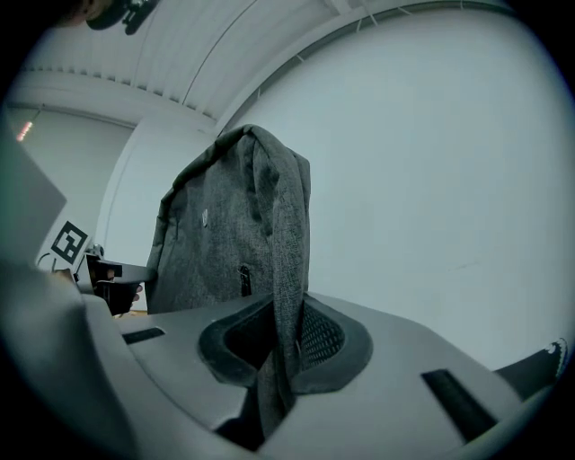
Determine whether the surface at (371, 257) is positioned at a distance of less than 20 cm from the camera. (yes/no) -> no
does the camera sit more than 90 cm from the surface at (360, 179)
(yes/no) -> no
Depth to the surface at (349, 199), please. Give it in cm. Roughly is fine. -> 46 cm
